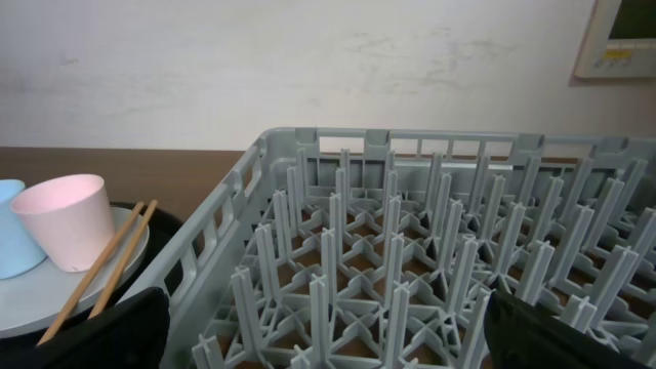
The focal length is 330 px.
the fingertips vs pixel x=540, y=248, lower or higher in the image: lower
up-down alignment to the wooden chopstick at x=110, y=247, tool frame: 5 in down
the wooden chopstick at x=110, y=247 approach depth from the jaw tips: 8 in
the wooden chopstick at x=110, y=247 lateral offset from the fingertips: 9 in left
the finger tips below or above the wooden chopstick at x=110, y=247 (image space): below
